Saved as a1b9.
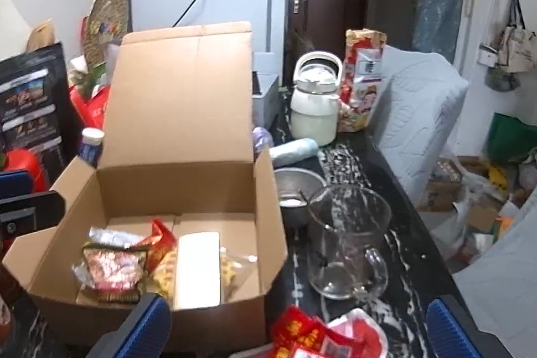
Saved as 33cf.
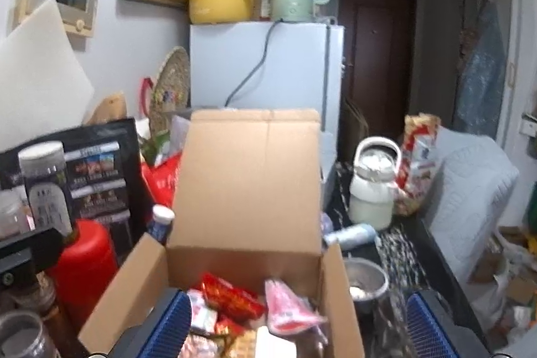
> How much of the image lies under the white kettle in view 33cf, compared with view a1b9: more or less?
less
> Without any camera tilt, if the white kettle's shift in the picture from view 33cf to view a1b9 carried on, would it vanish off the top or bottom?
top
